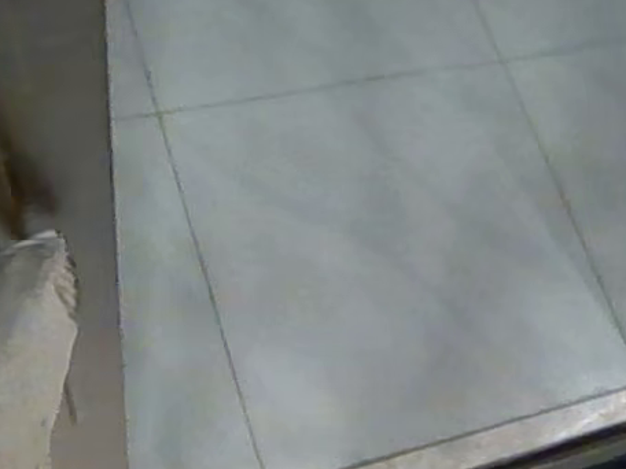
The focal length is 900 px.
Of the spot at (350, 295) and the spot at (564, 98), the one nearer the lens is the spot at (350, 295).
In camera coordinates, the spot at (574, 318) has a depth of 144 cm.
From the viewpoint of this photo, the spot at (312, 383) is 132 cm away.
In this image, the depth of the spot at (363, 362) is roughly 135 cm.
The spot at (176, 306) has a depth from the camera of 134 cm.
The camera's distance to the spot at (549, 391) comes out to 137 cm.
